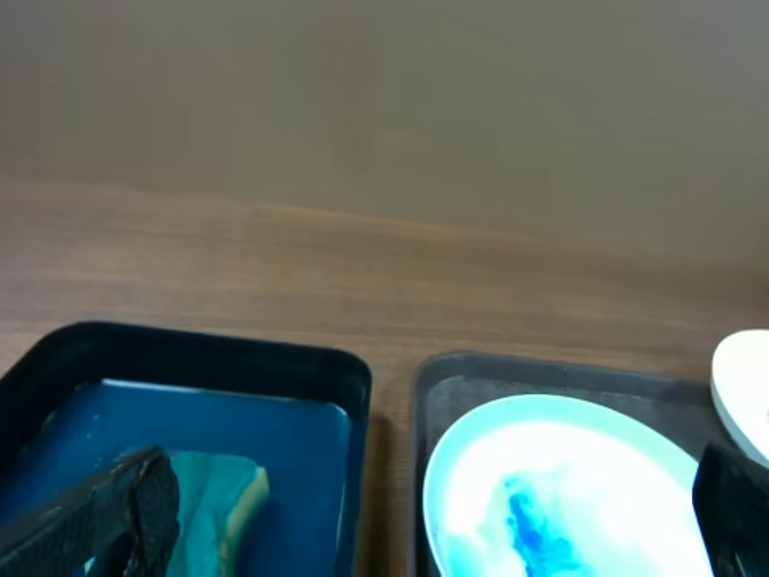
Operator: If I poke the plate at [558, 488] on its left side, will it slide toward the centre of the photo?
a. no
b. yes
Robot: a.
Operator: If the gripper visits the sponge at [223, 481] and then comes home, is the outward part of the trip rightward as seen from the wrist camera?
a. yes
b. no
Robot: b.
